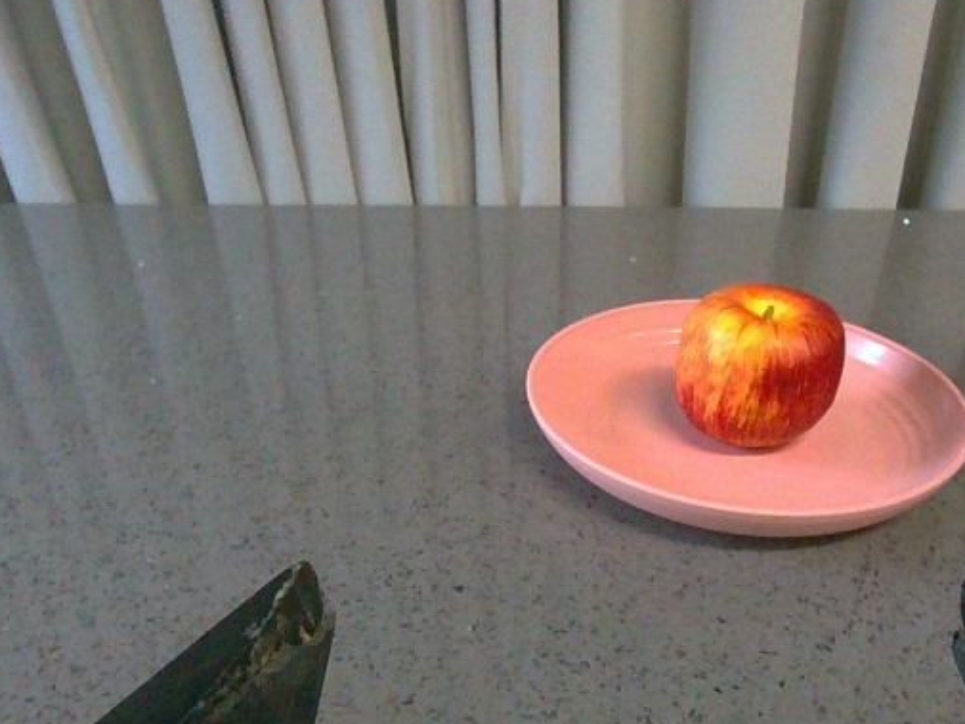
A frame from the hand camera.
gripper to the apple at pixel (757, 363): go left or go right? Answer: Right.
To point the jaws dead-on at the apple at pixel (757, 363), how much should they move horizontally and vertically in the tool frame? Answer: Go 7.0 cm to the right and 6.5 cm down.
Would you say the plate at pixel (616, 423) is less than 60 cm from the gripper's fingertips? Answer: Yep.
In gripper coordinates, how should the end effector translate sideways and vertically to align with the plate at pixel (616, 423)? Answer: To center the plate at pixel (616, 423) on the tool axis, the gripper moves 1.8 cm to the right and 11.2 cm down.
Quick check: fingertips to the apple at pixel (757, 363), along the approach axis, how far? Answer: About 19.4 cm along the axis.
